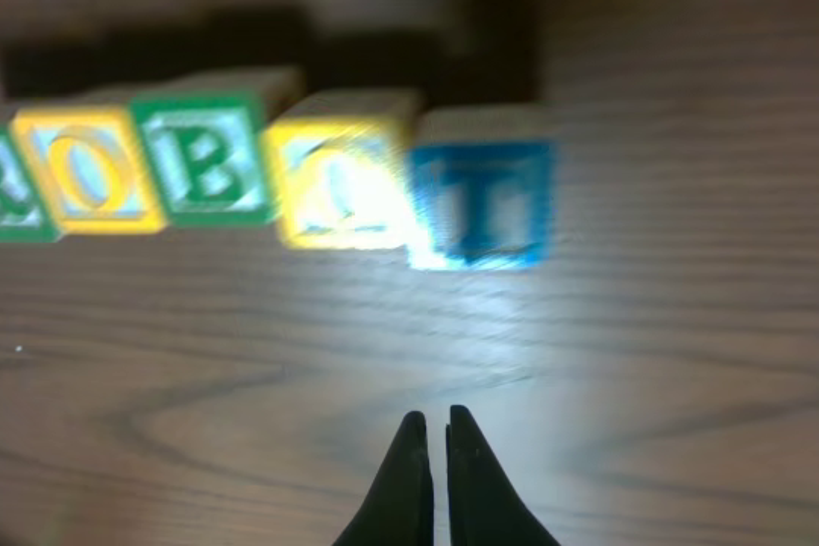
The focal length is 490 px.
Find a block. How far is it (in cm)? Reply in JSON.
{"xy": [338, 141], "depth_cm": 10.4}
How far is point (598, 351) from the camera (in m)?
0.160
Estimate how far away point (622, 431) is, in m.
0.177
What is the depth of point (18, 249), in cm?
16.9
